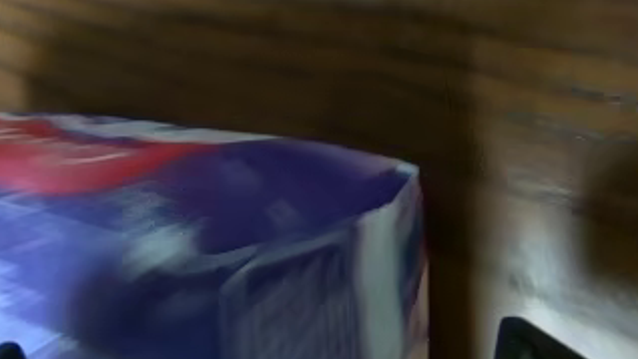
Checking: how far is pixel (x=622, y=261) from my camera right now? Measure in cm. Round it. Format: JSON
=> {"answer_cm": 11}
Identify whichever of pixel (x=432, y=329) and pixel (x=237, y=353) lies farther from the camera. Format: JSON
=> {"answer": "pixel (x=432, y=329)"}
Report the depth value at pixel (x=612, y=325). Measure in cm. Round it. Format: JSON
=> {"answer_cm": 11}
